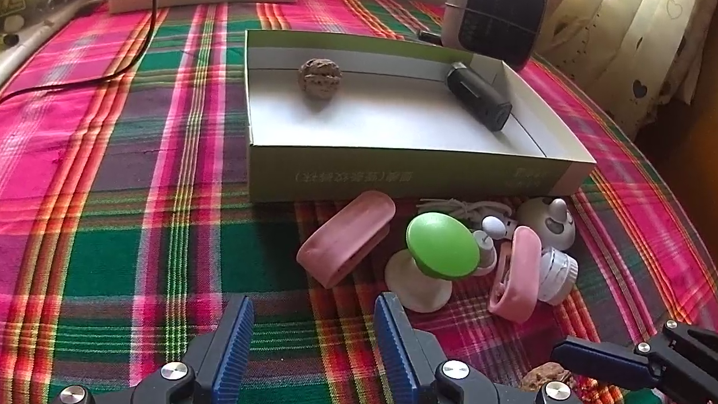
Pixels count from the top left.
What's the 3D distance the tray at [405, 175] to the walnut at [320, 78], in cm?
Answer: approx 9.8 centimetres
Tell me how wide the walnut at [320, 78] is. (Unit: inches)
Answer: It measures about 1.2 inches.
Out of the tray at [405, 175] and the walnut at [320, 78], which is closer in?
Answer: The tray, by the look of it.
